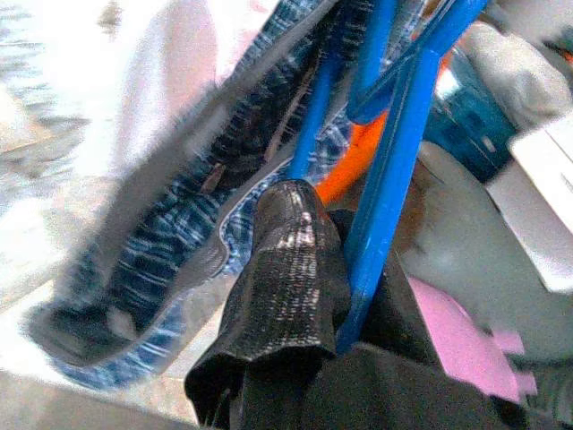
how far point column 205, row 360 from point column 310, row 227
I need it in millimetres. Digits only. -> 30
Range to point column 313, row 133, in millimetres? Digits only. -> 161
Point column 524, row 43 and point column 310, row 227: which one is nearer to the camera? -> point column 310, row 227
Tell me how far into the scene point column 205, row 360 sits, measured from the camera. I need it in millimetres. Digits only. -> 62
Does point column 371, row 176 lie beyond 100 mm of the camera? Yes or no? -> no
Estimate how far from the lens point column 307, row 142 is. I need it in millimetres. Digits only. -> 160
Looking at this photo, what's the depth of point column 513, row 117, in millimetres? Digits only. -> 844
